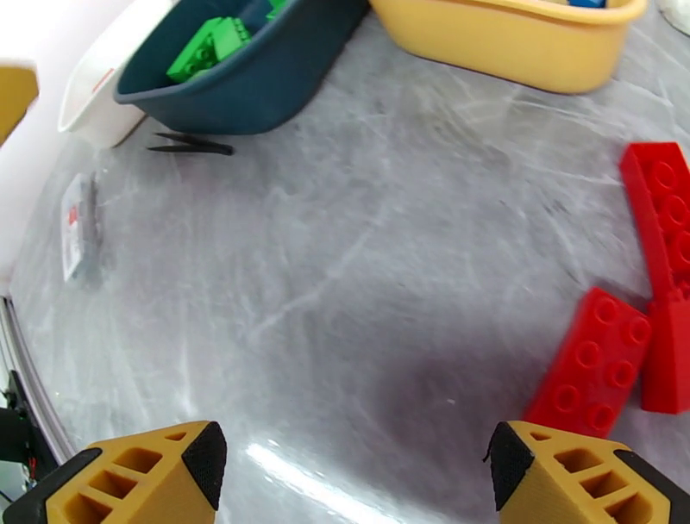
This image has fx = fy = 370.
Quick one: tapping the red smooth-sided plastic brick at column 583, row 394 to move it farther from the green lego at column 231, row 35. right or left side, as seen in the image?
left

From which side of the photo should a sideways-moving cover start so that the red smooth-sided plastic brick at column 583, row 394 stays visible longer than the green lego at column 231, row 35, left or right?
left

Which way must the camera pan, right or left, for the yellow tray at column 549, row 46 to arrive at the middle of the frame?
right

